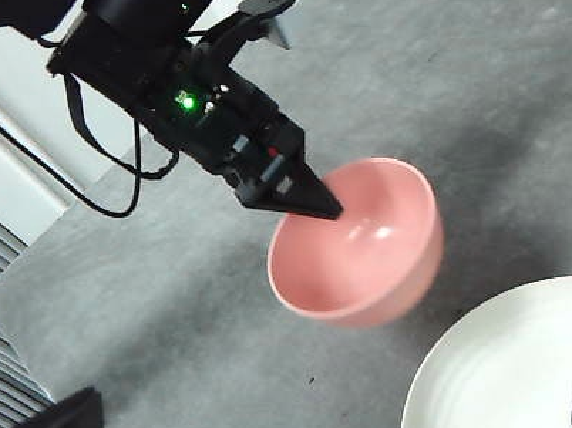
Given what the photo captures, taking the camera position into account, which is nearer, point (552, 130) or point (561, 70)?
point (552, 130)

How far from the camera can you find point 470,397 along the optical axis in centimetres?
39.4

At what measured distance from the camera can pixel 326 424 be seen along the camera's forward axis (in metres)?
0.45

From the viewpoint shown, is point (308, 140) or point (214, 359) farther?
point (308, 140)

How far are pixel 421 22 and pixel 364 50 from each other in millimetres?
71

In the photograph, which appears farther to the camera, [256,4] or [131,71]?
[256,4]

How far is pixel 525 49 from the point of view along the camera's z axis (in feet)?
2.00

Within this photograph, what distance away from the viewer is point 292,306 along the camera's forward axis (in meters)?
0.41

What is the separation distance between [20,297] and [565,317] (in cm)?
60.0

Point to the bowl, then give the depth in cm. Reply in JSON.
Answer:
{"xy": [363, 260], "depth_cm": 45.6}

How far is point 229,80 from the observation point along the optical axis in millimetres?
383

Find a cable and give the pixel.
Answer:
[39, 159]

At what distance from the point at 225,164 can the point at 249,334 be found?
0.20 meters

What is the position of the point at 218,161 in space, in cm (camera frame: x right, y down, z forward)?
(-4.0, -3.1, 39.2)

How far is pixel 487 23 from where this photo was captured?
66.6cm

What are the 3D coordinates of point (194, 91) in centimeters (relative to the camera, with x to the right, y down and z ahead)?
(-5.1, -6.9, 37.3)

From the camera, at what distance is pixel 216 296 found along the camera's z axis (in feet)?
1.95

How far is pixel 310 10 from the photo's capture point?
88.0 cm

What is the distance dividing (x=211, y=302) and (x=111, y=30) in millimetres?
303
